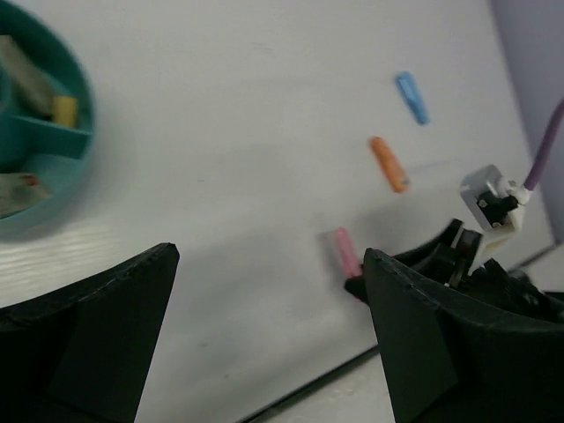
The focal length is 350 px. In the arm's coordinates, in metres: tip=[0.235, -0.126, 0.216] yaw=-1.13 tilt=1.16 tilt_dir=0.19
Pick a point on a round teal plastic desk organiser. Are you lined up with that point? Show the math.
Round teal plastic desk organiser: pixel (40, 147)
Going straight down, the gripper lands at: (166, 271)
Gap right in the picture ≈ -0.108 m
Gap up in the picture ≈ 0.085 m
Picture right, in the arm's axes = (cos(yaw), sin(yaw)) = (cos(-1.13), sin(-1.13)) = (0.427, -0.904)
Picture up, in the arm's axes = (-sin(yaw), cos(yaw)) = (0.904, 0.427)
Move = gap right · picture right + gap up · picture up = -0.108 · (0.427, -0.904) + 0.085 · (0.904, 0.427) = (0.031, 0.134) m
Target = tip + move = (0.235, -0.126) + (0.031, 0.134) = (0.266, 0.008) m
Distance to move = √(0.031² + 0.134²) = 0.138 m
Lined up (within 0.02 m)? 0.138 ≥ 0.02, so no
